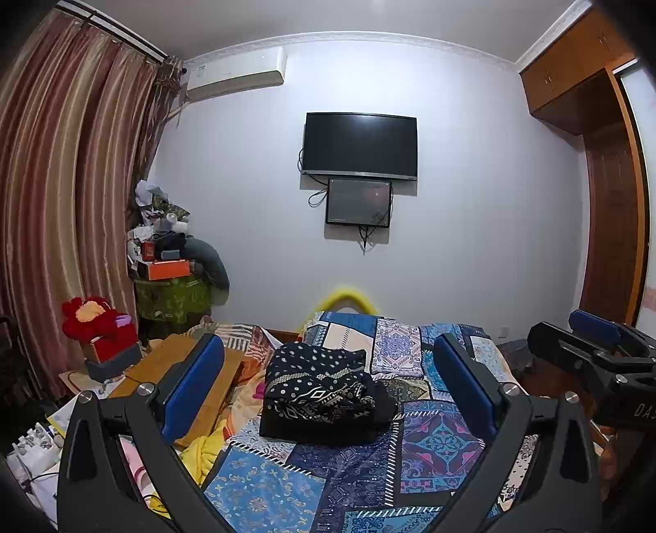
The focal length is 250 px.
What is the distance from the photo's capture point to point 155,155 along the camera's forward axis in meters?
1.65

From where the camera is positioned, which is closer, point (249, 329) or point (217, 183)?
point (249, 329)

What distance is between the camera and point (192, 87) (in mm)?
1402

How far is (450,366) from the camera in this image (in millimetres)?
102

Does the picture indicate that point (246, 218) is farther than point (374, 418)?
Yes

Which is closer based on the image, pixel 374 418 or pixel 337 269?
pixel 374 418

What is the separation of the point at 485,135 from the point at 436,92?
47.1 centimetres

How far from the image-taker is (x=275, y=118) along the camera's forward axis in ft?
4.98

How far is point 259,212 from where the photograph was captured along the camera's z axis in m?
1.63

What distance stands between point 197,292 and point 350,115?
1533mm

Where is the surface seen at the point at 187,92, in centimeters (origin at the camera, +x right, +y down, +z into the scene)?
(-114.2, -140.2, 145.2)

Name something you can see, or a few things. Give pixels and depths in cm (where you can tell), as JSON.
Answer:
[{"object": "dark navy garment", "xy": [324, 390], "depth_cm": 40.6}, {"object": "yellow cloth", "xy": [205, 451], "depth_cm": 33.4}, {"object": "TV", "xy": [360, 146], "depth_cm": 142.3}, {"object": "red plush toy", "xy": [99, 320]}, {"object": "wooden board", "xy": [158, 358], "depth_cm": 67.8}, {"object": "cluttered stand", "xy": [172, 263], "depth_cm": 127.1}]

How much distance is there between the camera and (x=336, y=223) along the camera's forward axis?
1522mm

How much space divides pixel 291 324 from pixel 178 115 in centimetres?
197.8

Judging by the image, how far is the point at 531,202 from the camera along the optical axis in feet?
4.56

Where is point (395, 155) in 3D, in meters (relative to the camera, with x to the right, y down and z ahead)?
(0.418, -0.675, 1.406)

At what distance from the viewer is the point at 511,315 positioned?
1.53 m

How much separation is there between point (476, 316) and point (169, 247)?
2099 mm
